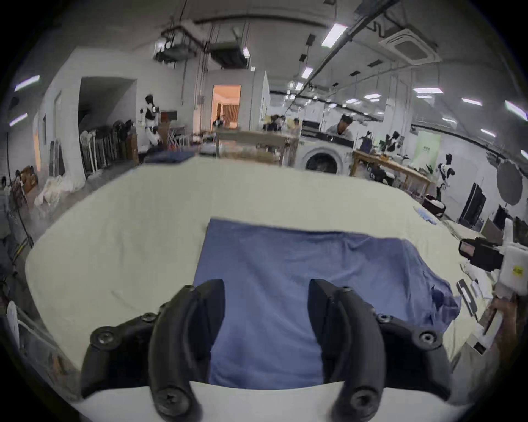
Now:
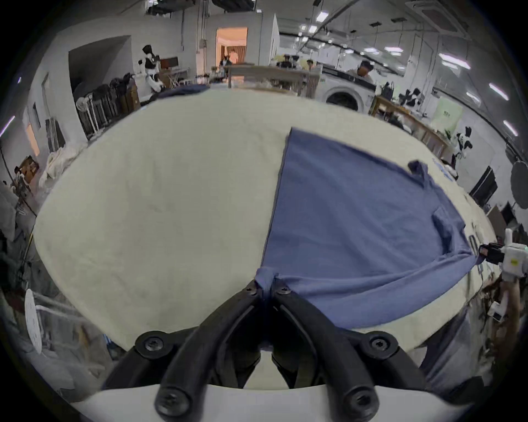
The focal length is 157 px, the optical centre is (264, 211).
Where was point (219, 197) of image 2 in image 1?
[166, 296]
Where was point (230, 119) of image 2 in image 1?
[196, 205]
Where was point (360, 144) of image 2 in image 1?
[325, 220]
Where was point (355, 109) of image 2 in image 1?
[334, 170]
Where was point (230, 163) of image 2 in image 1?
[181, 261]
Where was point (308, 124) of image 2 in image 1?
[272, 206]
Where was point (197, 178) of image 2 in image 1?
[152, 274]
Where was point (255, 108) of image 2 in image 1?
[224, 187]
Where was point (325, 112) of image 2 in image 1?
[296, 184]
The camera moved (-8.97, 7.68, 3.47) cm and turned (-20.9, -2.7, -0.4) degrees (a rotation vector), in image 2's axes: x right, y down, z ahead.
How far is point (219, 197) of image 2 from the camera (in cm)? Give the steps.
Match in image 1: (166, 296)
Lens distortion: too large to triangulate
Estimated depth: about 21.3 cm
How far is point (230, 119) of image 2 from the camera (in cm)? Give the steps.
Match in image 1: (196, 205)
Lens distortion: too large to triangulate
Estimated depth: about 38.8 cm
